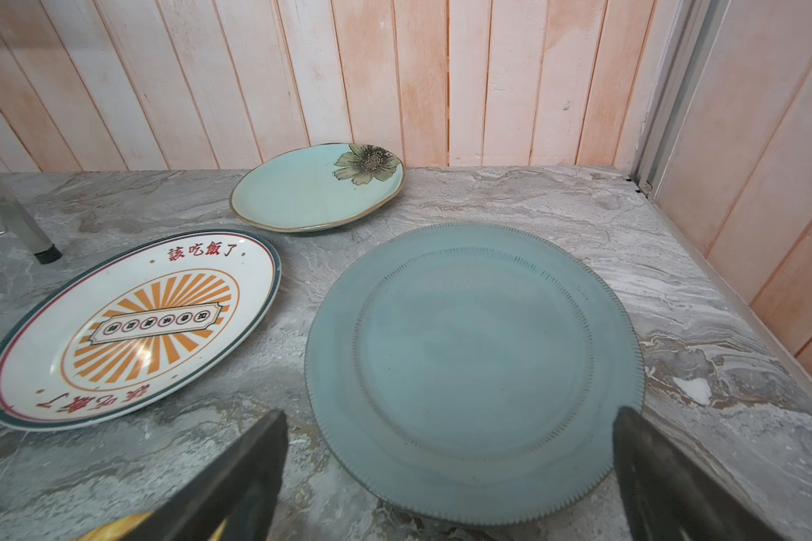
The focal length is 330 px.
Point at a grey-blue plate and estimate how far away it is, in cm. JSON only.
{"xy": [473, 352], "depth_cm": 24.5}
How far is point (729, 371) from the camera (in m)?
0.231
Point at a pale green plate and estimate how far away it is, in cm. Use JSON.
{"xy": [314, 189], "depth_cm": 42.9}
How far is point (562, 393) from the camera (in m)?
0.215
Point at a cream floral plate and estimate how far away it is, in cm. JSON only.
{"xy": [148, 318], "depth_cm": 26.8}
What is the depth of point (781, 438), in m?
0.197
